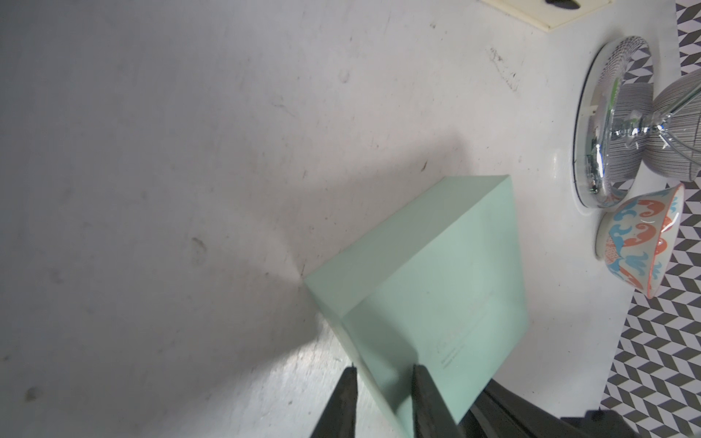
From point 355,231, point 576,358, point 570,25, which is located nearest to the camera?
point 355,231

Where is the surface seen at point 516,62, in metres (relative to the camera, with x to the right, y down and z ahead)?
(0.103, -0.099, 0.160)

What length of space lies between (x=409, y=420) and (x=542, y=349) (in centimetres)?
25.4

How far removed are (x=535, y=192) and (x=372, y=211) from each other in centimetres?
16.4

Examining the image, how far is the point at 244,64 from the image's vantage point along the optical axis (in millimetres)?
79

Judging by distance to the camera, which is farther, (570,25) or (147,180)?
(570,25)

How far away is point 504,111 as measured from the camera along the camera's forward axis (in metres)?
0.160

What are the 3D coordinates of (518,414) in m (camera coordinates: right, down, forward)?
(0.084, 0.094, 0.130)

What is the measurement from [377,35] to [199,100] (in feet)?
0.240

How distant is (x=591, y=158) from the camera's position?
0.223 metres

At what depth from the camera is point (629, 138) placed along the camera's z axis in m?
0.233

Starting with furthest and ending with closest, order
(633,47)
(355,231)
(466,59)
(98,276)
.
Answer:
1. (633,47)
2. (466,59)
3. (355,231)
4. (98,276)

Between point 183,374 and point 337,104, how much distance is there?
0.346 feet

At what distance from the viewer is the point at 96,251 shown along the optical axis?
0.067 meters

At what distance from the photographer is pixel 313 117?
93mm

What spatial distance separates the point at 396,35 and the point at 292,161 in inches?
2.78

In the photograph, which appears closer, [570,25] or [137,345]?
[137,345]

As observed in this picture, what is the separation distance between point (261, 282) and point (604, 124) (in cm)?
29.8

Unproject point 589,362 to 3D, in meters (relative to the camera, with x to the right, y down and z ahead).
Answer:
(0.368, 0.206, 0.391)

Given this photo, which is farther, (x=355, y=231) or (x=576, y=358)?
(x=576, y=358)

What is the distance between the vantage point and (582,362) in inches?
14.10

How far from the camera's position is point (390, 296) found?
8.4cm

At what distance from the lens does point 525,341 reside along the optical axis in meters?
0.238
